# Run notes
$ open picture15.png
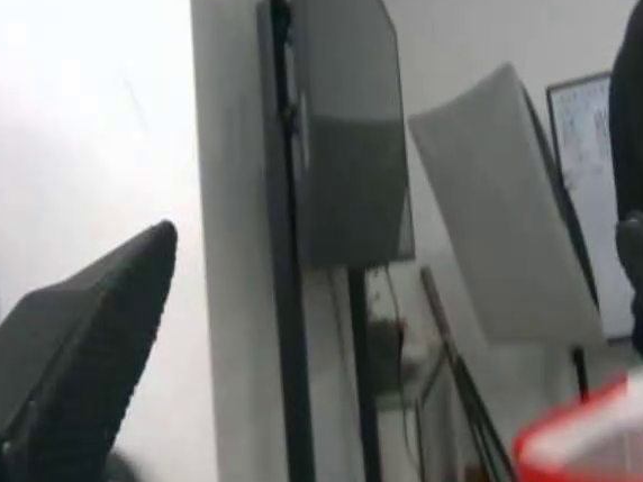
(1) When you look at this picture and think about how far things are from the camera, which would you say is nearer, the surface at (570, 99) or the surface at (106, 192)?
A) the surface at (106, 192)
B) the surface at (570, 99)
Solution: A
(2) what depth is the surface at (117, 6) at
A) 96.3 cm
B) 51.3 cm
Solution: A
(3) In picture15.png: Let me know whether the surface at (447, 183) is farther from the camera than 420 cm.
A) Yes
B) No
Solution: B
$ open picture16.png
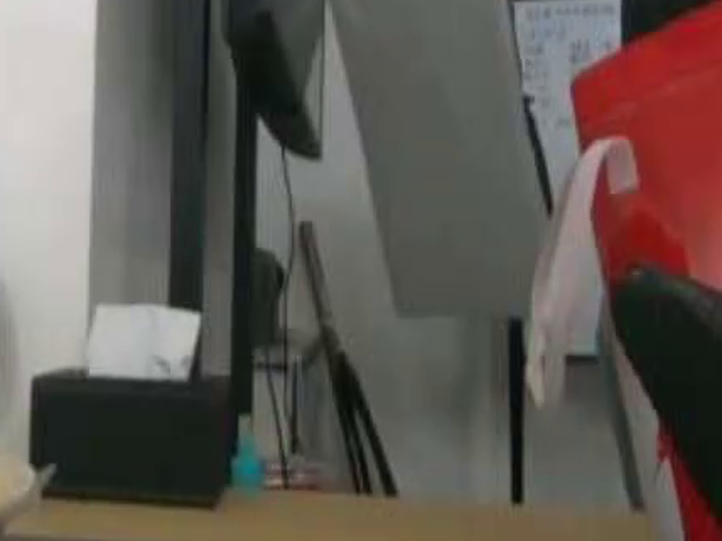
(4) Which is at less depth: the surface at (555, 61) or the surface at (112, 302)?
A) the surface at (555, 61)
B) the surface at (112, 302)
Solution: B
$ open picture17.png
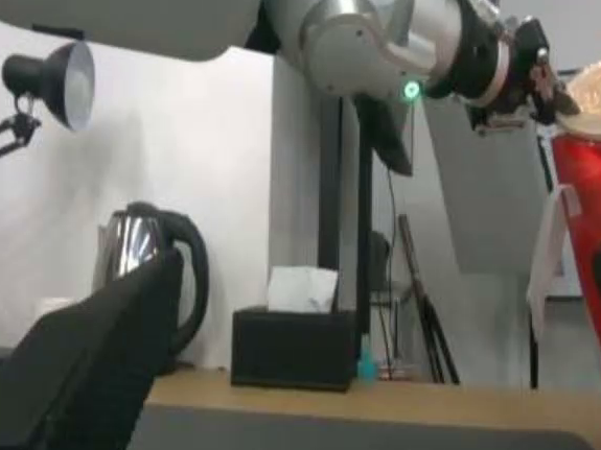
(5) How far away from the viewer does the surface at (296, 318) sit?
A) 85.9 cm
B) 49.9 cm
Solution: A
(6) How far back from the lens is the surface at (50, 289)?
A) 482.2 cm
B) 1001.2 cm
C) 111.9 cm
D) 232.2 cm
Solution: C
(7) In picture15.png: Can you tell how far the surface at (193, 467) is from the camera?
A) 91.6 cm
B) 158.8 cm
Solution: A
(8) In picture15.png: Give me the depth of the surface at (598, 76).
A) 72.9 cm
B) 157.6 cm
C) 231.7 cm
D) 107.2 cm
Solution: C
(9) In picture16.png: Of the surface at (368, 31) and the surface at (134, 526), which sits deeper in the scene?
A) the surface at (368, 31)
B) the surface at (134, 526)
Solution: A
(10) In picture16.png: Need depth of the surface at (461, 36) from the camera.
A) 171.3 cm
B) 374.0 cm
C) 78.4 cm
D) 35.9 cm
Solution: A
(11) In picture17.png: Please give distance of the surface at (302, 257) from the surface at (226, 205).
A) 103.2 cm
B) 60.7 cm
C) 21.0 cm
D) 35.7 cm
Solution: C
